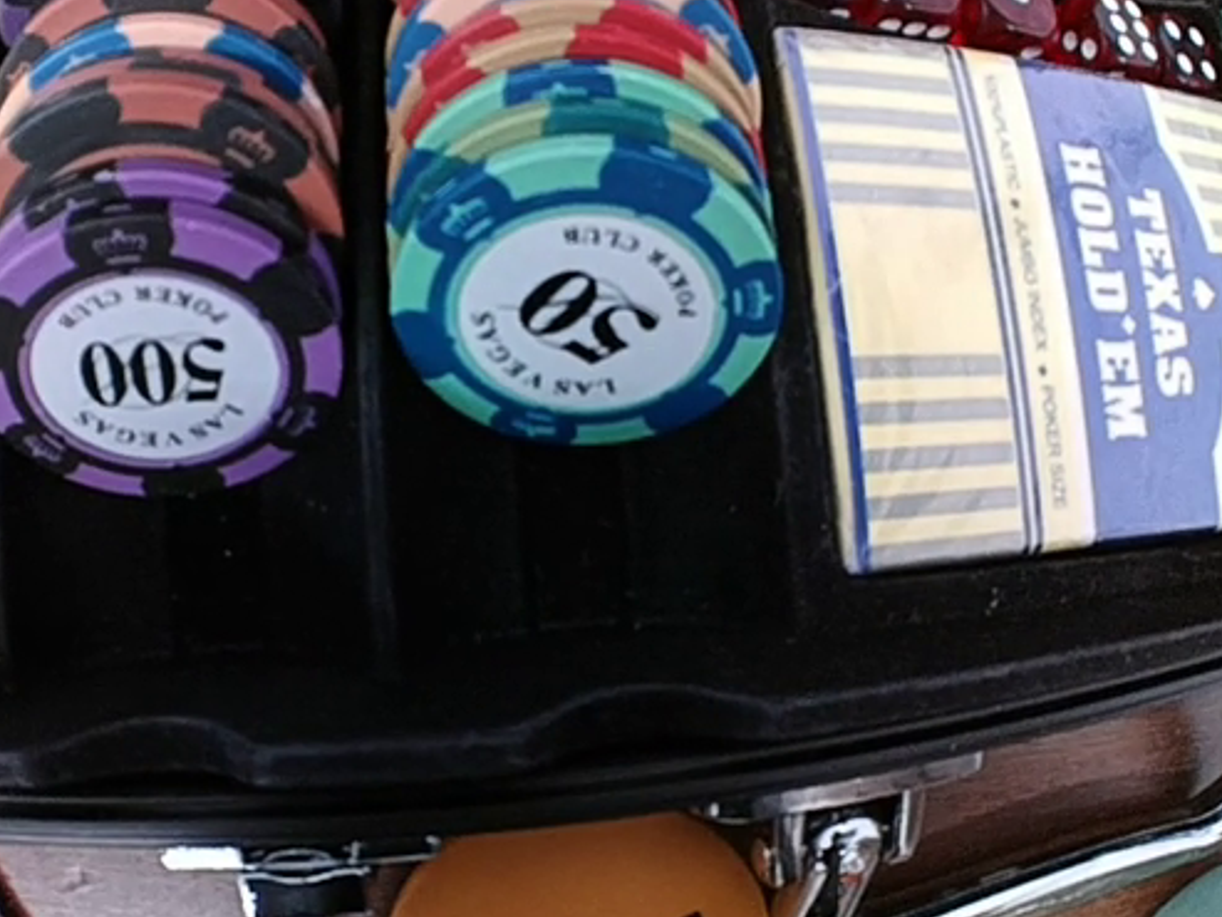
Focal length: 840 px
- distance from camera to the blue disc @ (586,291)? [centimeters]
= 8.0
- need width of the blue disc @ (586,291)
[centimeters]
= 3.9
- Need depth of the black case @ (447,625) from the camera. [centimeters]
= 9.3
